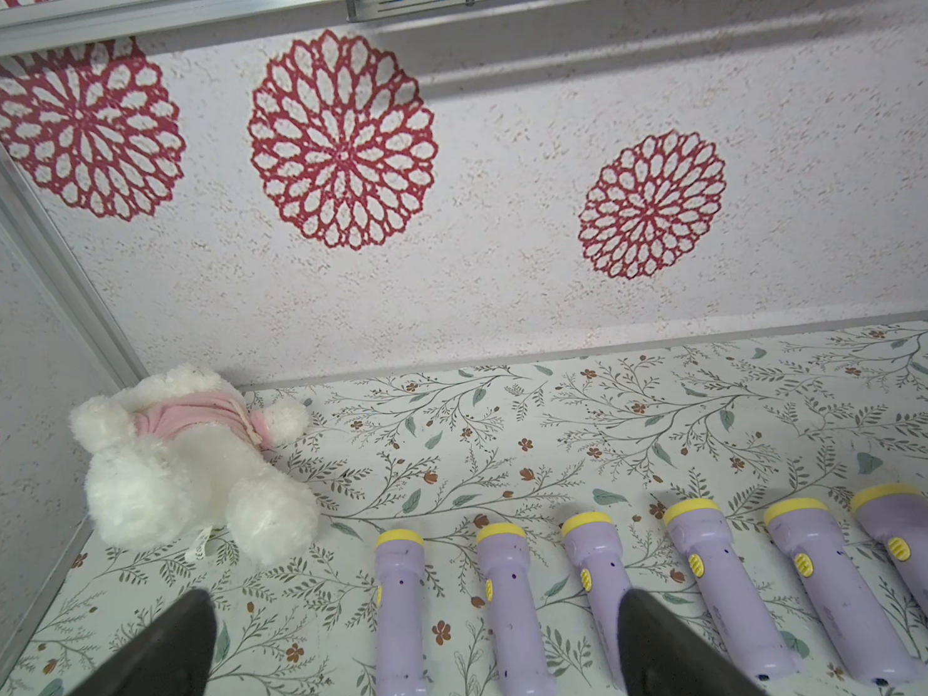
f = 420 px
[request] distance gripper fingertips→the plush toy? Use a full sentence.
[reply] From the end effector fingertips to the plush toy it is 28.8 cm.
